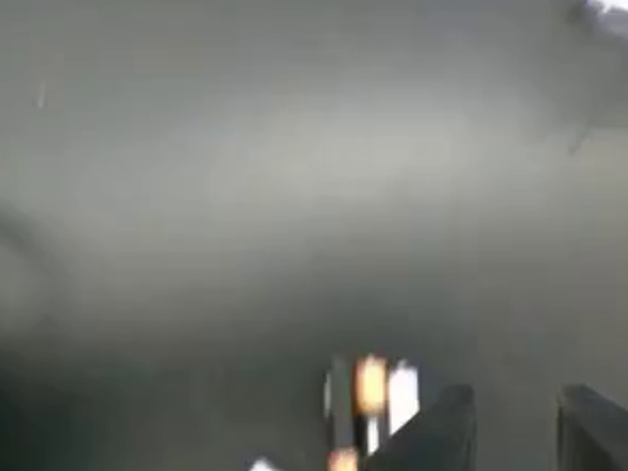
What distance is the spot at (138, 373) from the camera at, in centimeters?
Close to 23.2 centimeters.

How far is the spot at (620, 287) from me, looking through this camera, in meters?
Roughly 0.235 meters.

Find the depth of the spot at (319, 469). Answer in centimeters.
Somewhere near 23.0 centimeters.

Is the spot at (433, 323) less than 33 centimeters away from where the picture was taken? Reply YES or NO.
YES

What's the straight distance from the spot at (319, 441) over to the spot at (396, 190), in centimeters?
It comes to 8.8 centimeters.

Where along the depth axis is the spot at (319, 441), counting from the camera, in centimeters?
Roughly 22.8 centimeters.

